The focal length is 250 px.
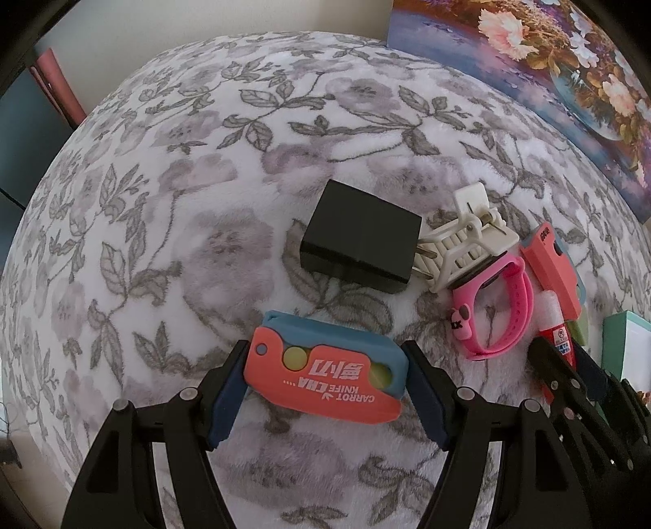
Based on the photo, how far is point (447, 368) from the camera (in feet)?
0.39

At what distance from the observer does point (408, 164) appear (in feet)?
0.49

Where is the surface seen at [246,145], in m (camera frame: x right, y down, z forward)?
(-0.058, -0.100, 0.162)

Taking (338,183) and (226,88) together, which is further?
(226,88)

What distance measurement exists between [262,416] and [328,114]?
0.710 feet

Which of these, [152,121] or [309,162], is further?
[152,121]

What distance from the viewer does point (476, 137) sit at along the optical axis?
6.57 inches

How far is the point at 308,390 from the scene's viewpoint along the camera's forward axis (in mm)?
94

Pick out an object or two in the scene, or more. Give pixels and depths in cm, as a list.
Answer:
- floral cloth [204,163]: 15.8 cm
- black adapter [360,236]: 11.0 cm

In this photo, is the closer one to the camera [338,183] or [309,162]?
[338,183]

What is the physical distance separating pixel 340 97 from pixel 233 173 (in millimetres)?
121

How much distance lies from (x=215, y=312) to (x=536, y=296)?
20.7cm

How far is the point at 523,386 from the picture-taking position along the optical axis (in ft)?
0.36

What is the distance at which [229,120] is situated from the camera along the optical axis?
17.4cm

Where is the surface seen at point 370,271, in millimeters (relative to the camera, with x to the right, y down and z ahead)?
(20, -4, 109)

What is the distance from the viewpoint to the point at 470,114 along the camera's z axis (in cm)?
17.9

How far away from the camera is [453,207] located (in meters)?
0.14

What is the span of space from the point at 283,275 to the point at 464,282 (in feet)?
0.32
